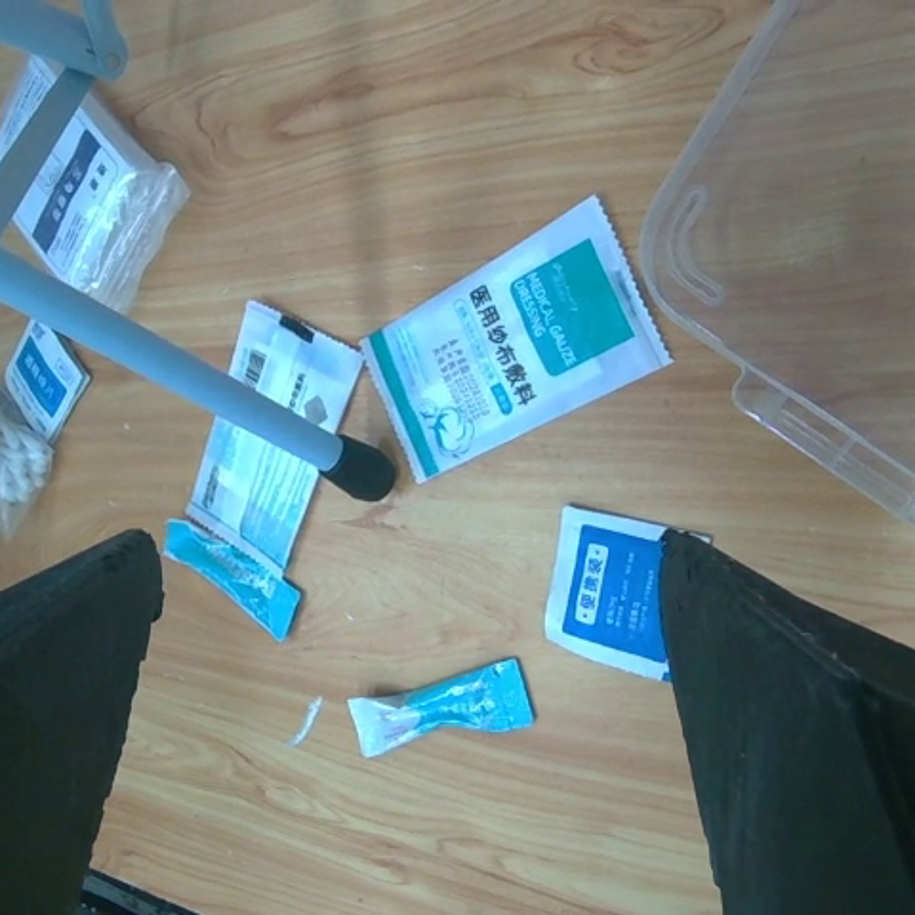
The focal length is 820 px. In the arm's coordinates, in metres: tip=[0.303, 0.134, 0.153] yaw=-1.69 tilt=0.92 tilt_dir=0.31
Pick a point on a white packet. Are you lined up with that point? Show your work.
White packet: pixel (532, 338)
Where the gripper would land if lowered vertically: (622, 479)
Offset right in the image ≈ -0.030 m
Offset up in the image ≈ 0.047 m
Image right, in the arm's axes = (cos(yaw), sin(yaw)) = (cos(-1.69), sin(-1.69)) = (-0.119, -0.993)
Image up, in the arm's axes = (-sin(yaw), cos(yaw)) = (0.993, -0.119)
Move = offset right * image right + offset up * image up = -0.030 * (-0.119, -0.993) + 0.047 * (0.993, -0.119) = (0.050, 0.024) m
New position = tip + move = (0.303, 0.134) + (0.050, 0.024) = (0.353, 0.158) m
Distance to move = sqrt(0.050^2 + 0.024^2) = 0.055 m
Lined up (within 0.02 m)? 0.055 >= 0.02, so no
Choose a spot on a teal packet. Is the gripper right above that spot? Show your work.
Teal packet: pixel (477, 700)
Where the gripper would land if lowered vertically: (622, 479)
Offset right in the image ≈ -0.053 m
Offset up in the image ≈ -0.084 m
Image right, in the arm's axes = (cos(yaw), sin(yaw)) = (cos(-1.69), sin(-1.69)) = (-0.119, -0.993)
Image up, in the arm's axes = (-sin(yaw), cos(yaw)) = (0.993, -0.119)
Move = offset right * image right + offset up * image up = -0.053 * (-0.119, -0.993) + (-0.084) * (0.993, -0.119) = (-0.077, 0.063) m
New position = tip + move = (0.303, 0.134) + (-0.077, 0.063) = (0.226, 0.197) m
Distance to move = sqrt((-0.077)^2 + 0.063^2) = 0.099 m
Lined up (within 0.02 m)? 0.099 >= 0.02, so no
